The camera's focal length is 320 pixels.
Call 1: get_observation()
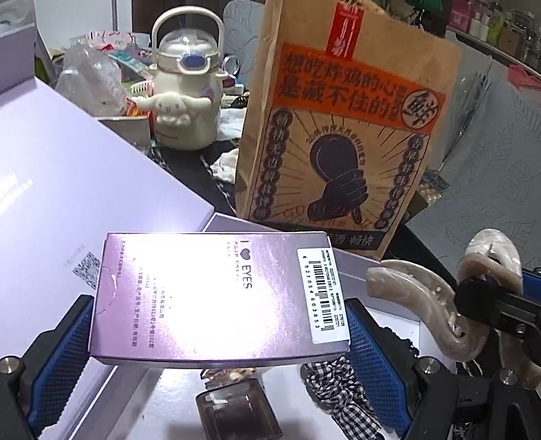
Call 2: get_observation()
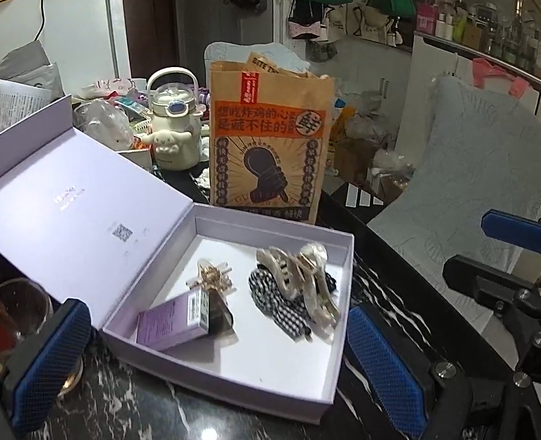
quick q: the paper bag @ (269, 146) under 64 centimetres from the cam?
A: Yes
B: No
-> A
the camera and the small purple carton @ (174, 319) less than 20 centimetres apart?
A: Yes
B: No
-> B
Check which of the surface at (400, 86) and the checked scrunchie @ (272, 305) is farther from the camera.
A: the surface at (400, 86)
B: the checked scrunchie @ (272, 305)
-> A
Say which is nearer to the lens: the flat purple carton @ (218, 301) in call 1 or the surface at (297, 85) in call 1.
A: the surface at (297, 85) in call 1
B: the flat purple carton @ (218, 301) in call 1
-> B
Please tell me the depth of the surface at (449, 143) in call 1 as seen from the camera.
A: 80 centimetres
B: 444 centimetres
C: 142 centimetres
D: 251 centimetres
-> C
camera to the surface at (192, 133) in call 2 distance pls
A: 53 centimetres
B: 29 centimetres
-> A
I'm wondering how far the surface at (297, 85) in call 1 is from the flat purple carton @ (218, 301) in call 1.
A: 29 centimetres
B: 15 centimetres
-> B
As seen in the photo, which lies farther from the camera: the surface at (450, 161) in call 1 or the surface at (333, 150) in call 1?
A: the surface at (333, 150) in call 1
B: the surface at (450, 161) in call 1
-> B
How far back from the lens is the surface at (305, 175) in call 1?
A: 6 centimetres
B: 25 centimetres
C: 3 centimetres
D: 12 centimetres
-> B
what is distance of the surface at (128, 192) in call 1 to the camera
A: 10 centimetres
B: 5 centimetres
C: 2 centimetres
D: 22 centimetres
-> D
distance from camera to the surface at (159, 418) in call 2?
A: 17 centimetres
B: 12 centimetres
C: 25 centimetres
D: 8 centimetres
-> C
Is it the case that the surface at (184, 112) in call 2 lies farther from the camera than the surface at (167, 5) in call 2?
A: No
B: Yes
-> A
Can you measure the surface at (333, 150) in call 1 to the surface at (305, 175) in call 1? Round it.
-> 3 centimetres.
